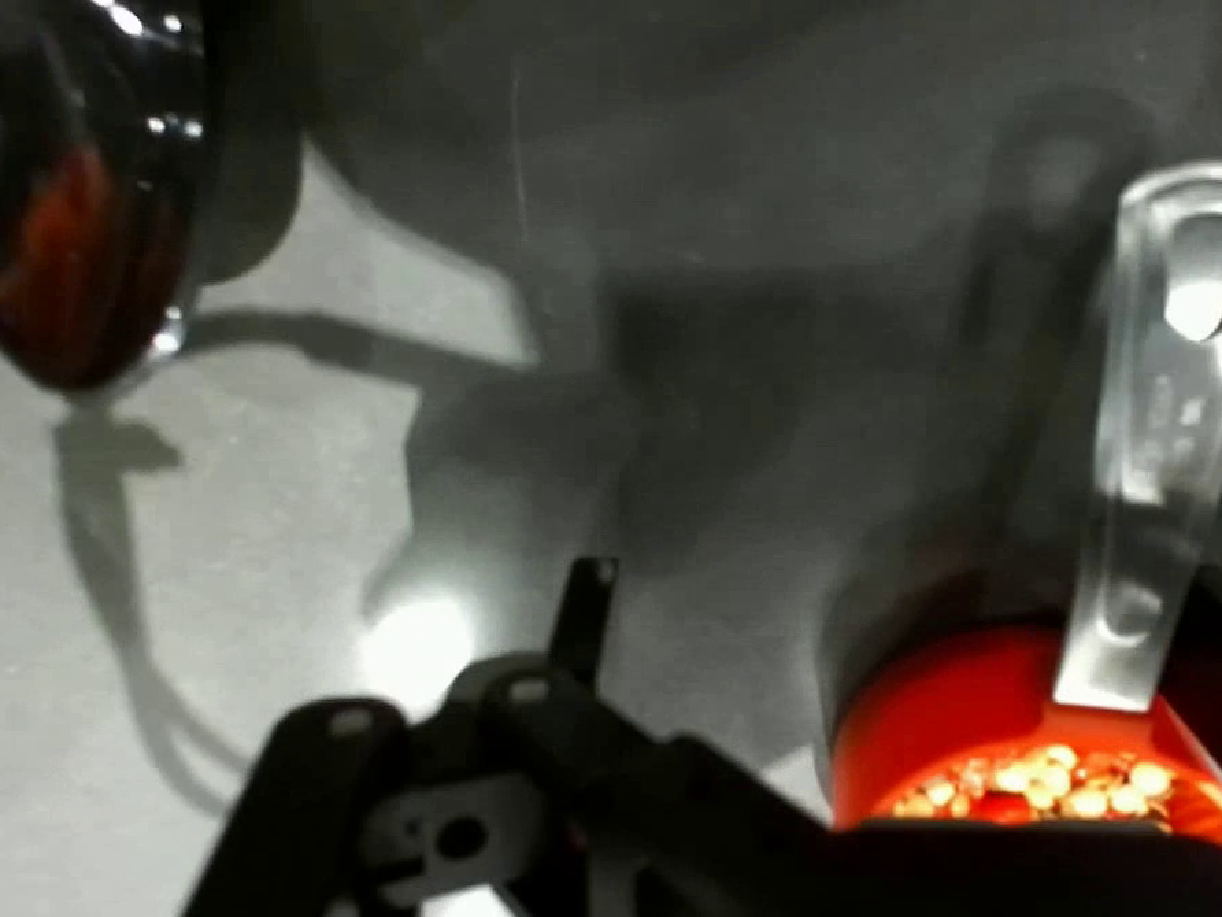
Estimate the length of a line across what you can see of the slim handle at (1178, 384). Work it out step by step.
Real span ~ 7.8 cm
Endpoints: (1119, 709), (1219, 162)
Apparent span = sqrt((1219 - 1119)**2 + (709 - 162)**2) = 556 px
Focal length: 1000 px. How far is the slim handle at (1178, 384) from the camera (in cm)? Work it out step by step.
Depth = focal length * real span / apparent span = 1000 * 7.8 / 556 = 14.0 cm
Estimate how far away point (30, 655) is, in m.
0.189
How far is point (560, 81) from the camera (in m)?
0.140
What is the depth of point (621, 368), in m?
0.158
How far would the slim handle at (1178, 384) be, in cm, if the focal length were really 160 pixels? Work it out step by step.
Depth = focal length * real span / apparent span = 160 * 7.8 / 556 = 2.2 cm
